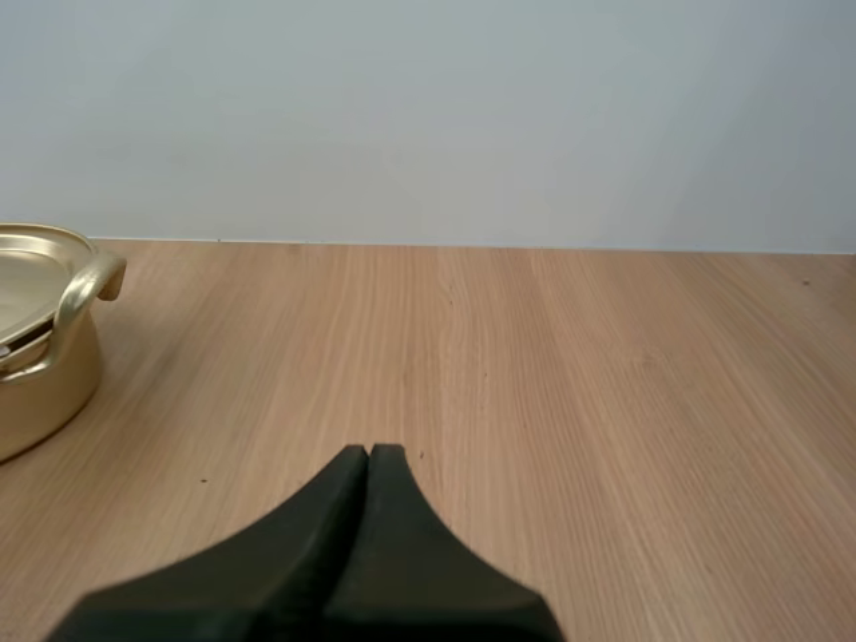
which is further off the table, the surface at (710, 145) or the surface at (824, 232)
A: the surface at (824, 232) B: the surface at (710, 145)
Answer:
B: the surface at (710, 145)
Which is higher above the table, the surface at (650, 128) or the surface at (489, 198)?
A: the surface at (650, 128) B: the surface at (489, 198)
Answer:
A: the surface at (650, 128)
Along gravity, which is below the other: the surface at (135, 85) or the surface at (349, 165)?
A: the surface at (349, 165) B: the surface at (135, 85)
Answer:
A: the surface at (349, 165)
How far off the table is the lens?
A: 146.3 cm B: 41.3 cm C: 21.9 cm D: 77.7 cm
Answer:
C: 21.9 cm
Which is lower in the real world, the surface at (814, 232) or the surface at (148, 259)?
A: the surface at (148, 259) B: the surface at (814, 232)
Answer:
A: the surface at (148, 259)
